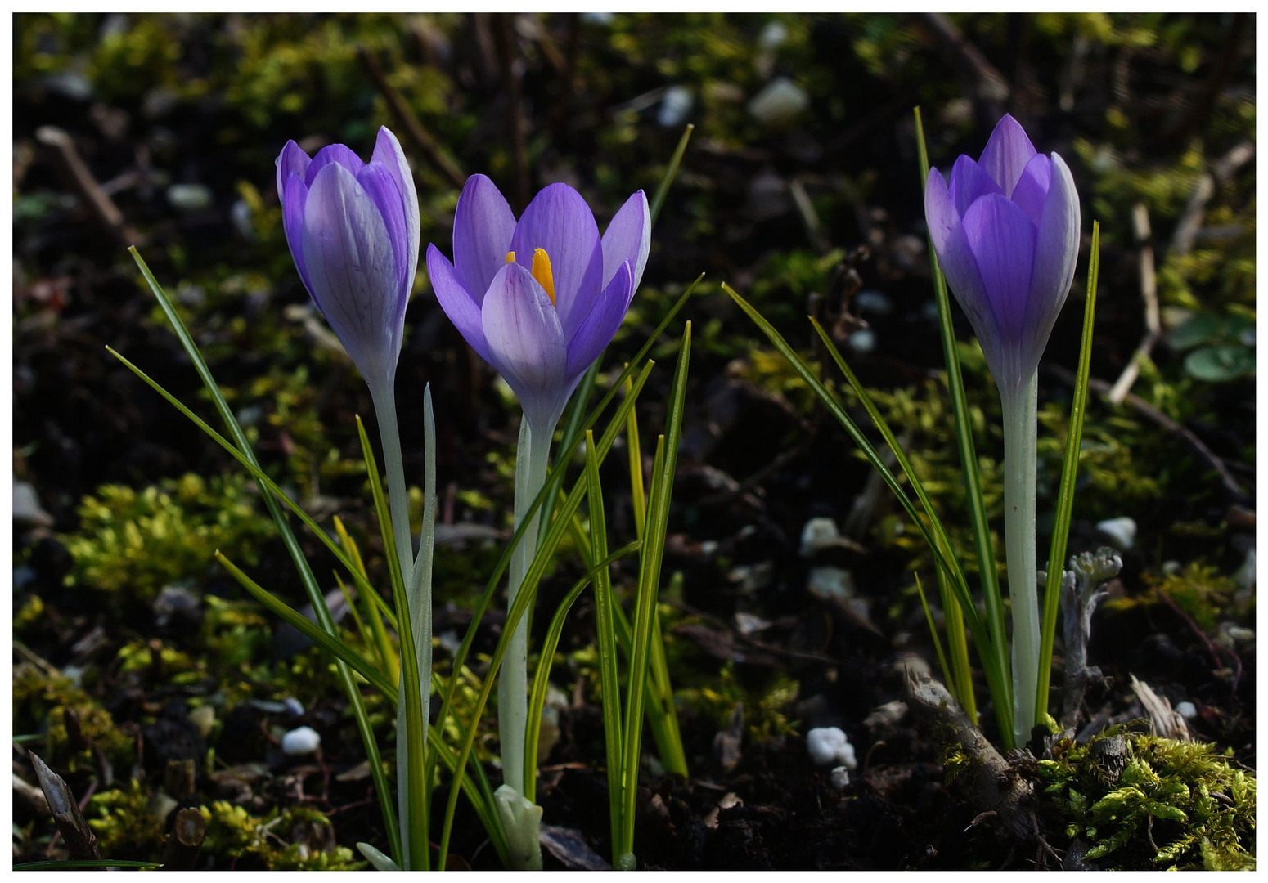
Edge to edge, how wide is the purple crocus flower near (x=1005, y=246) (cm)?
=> For the purple crocus flower near (x=1005, y=246), the width is 2.0 cm.
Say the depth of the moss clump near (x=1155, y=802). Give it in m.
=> The estimated depth of the moss clump near (x=1155, y=802) from the camera is 0.240 m.
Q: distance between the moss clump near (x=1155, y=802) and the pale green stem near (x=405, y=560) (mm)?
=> The distance of the moss clump near (x=1155, y=802) from the pale green stem near (x=405, y=560) is about 117 mm.
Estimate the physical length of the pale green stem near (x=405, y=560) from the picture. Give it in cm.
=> The real-world length of the pale green stem near (x=405, y=560) comes to approximately 6.8 cm.
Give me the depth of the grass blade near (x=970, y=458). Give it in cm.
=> Seen from the camera, the grass blade near (x=970, y=458) lies at a depth of 25.1 cm.
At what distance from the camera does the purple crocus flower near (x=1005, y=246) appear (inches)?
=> From the viewpoint of this photo, the purple crocus flower near (x=1005, y=246) is 8.7 in away.
